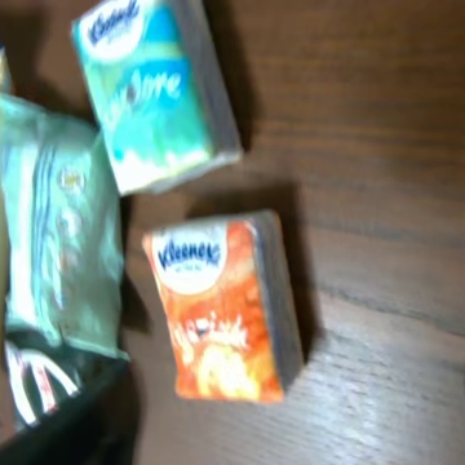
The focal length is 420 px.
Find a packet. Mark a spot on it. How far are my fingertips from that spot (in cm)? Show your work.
Where the fingertips would meet: pixel (292, 384), depth ≈ 9.5 cm
Packet: pixel (215, 256), depth ≈ 15.7 cm
Ahead = object depth - fingertip depth = 15.7 - 9.5 = 6.2 cm
Right of the fingertips ≈ -2.9 cm
Down from the fingertips ≈ -2.5 cm
Distance = √(ahead² + right² + down²) = √(6.2² + (-2.9)² + (-2.5)²) = 7.3 cm
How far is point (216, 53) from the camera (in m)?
0.177
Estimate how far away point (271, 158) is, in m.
0.175
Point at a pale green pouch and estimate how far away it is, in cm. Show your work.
Position in the image: (57, 176)
Edges: (58, 115), (67, 343)
Size in pixels = √((67 - 58)² + (343 - 115)²) = 228 px
True size ≈ 10.7 cm
Depth = focal length × true size / size in pixels = 420 × 10.7 / 228 = 19.7 cm
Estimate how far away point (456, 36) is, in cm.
14.1
